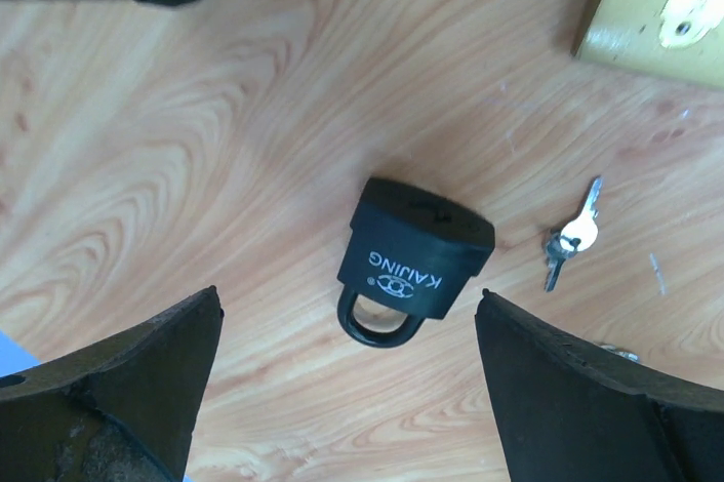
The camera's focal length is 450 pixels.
Question: Suppose a gust pushed the brass lock at pixel (696, 38) rightward in the camera's view. Would that bring it nearer to the black lock at pixel (421, 245) side to side?
Answer: No

Question: If the brass lock at pixel (696, 38) tows the black lock at pixel (421, 245) behind it, which way is the pair heading in the image, left or right?
Answer: Right

